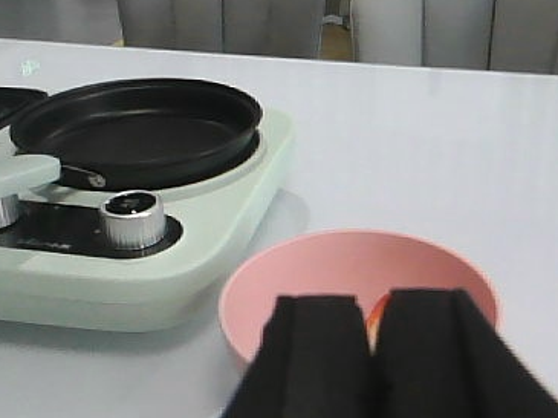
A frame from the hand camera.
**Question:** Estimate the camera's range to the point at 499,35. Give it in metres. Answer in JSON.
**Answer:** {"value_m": 1.282}

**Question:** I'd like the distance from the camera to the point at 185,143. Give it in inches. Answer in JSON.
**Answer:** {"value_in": 21.4}

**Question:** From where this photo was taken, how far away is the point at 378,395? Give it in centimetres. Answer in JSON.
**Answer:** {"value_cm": 9.5}

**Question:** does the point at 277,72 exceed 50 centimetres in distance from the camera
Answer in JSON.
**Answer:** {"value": true}

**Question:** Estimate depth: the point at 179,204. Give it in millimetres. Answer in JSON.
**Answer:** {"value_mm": 449}

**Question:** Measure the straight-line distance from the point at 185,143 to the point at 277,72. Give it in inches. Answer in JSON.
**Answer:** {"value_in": 14.0}

